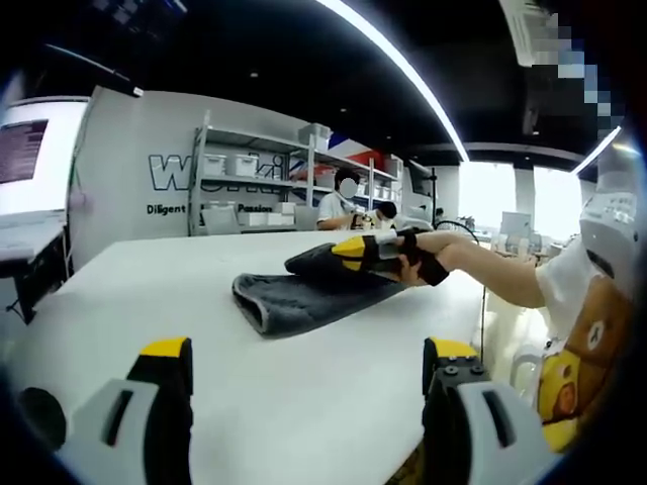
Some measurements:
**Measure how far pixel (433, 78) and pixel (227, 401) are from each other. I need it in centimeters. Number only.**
368.4

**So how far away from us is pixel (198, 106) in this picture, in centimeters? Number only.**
202.7

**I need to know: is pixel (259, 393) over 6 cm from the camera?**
yes

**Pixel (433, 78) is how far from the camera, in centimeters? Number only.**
206.5

